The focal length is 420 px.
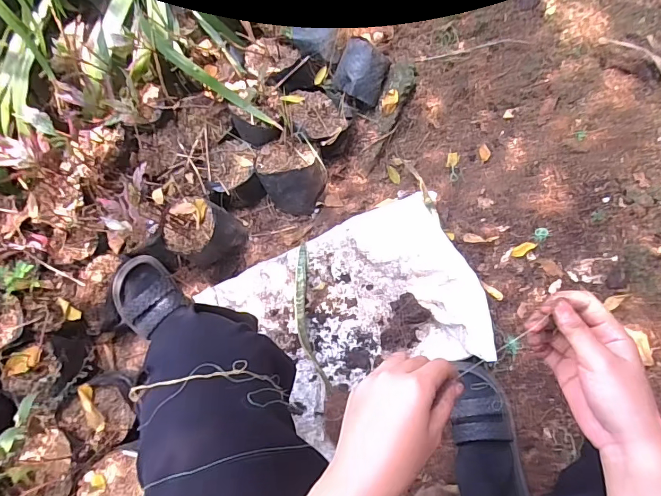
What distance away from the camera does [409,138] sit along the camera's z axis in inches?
32.78

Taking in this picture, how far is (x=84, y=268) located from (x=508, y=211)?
76.0cm

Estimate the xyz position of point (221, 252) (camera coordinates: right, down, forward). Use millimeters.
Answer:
(-202, 8, 804)

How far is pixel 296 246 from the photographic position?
2.743 feet

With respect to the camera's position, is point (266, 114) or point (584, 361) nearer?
point (584, 361)

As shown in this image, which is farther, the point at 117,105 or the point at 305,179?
the point at 305,179

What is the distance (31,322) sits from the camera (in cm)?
75.0

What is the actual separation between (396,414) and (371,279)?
525 millimetres

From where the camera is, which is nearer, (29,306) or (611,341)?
(611,341)

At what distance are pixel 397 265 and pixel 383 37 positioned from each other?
0.465 metres

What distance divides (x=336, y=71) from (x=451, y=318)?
1.670 feet

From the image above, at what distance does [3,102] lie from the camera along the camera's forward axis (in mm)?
782

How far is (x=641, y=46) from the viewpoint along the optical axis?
64.8 centimetres

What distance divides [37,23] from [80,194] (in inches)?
11.56

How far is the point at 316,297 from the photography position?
822 mm

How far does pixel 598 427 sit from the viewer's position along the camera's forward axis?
0.307 m

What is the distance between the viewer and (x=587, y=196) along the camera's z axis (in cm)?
67.9

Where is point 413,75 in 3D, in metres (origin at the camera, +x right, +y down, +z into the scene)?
(0.164, -0.337, 0.810)

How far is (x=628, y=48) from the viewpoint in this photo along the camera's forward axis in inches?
25.80

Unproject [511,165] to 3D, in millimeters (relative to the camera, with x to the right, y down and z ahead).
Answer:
(335, -151, 755)

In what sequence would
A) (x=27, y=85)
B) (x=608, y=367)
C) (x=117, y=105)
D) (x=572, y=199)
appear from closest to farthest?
(x=608, y=367) < (x=117, y=105) < (x=572, y=199) < (x=27, y=85)

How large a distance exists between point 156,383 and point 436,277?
510 mm

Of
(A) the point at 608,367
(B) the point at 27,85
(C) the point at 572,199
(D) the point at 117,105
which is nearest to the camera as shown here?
(A) the point at 608,367
